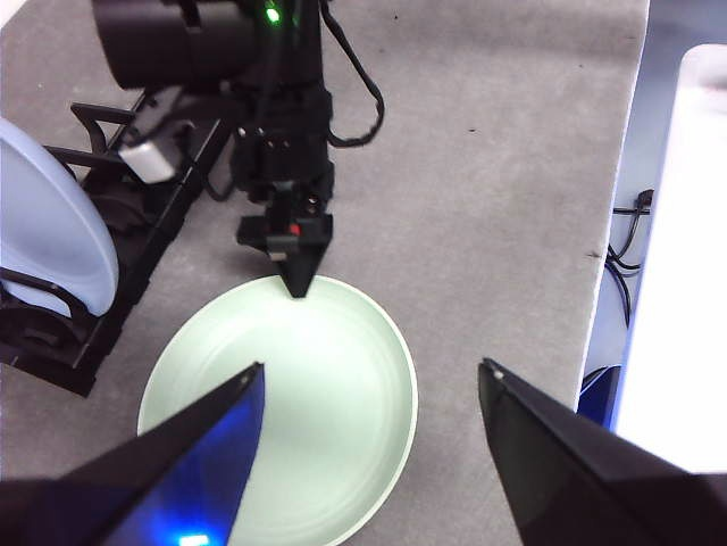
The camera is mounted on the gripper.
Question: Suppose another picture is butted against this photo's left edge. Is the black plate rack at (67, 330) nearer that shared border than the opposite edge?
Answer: Yes

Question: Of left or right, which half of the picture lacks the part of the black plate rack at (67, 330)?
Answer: Right

